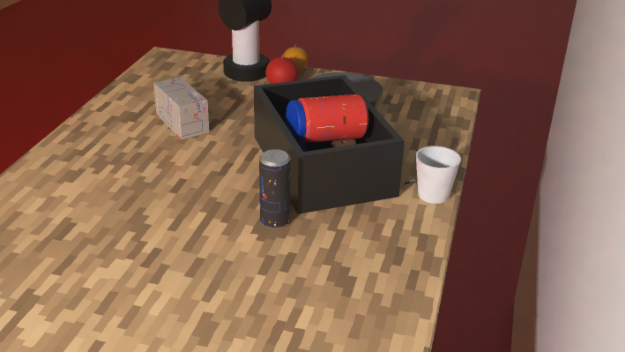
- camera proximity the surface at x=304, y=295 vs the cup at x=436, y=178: The surface at x=304, y=295.
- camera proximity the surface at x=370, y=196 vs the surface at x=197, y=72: The surface at x=370, y=196.
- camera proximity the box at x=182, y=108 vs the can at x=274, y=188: The can.
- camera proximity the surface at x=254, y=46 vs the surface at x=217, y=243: The surface at x=217, y=243.
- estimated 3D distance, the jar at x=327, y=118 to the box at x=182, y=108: 1.1 feet.
